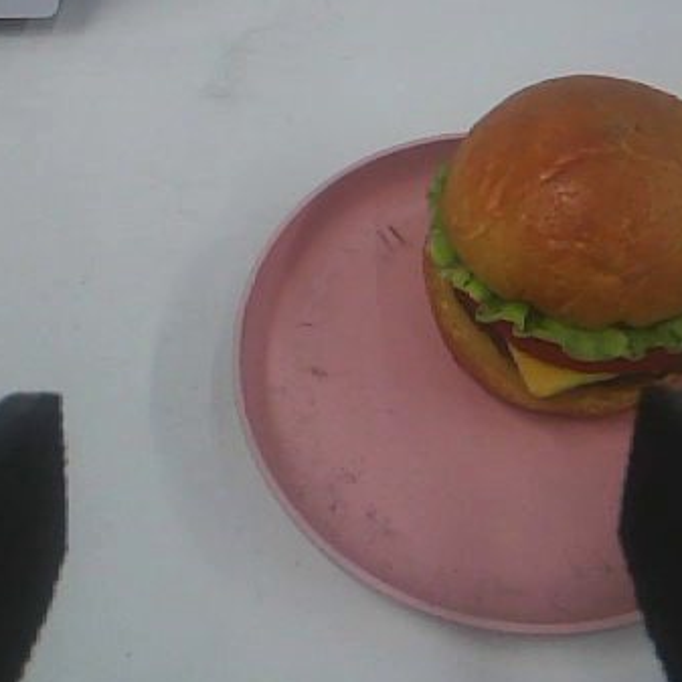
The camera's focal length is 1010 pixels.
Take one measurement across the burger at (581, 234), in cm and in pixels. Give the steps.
Real size ≈ 12.1 cm
Endpoints: (549, 79), (619, 410)
Size in pixels = √((619 - 549)² + (410 - 79)²) = 338 px
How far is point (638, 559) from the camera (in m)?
0.117
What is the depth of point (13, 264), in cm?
43.7
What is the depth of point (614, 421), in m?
0.380
